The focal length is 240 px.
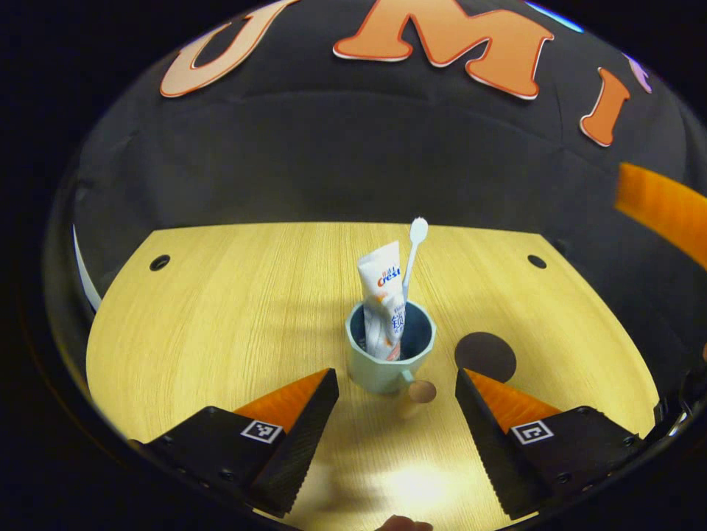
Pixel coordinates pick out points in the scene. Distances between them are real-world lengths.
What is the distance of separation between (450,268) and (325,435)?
1.142 ft

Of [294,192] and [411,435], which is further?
[294,192]

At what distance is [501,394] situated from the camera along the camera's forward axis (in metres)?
0.089

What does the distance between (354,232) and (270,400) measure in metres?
0.413

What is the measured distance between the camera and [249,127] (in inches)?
12.67

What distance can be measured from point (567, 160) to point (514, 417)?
0.616 meters

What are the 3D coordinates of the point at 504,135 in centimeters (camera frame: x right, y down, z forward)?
(27.2, -29.1, 31.6)

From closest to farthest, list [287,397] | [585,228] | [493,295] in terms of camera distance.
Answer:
[287,397]
[493,295]
[585,228]

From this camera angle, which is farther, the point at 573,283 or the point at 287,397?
the point at 573,283

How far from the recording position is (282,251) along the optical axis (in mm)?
426

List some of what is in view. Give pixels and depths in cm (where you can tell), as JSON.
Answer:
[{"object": "wooden desktop", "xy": [222, 317], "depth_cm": 29.6}, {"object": "dark round coaster", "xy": [484, 356], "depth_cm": 24.4}, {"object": "white toothpaste tube", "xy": [383, 292]}, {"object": "white toothbrush", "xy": [413, 251]}, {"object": "pale blue cup", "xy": [376, 375], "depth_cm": 17.8}]

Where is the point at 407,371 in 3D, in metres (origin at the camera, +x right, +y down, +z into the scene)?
(0.039, 0.095, 0.165)

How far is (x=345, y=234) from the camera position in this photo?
0.476 meters

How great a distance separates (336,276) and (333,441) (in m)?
0.272

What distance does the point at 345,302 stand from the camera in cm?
33.3

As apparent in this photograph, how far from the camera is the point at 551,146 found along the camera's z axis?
31.1cm

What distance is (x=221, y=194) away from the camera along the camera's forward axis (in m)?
0.415

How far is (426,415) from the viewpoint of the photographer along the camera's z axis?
0.625 ft
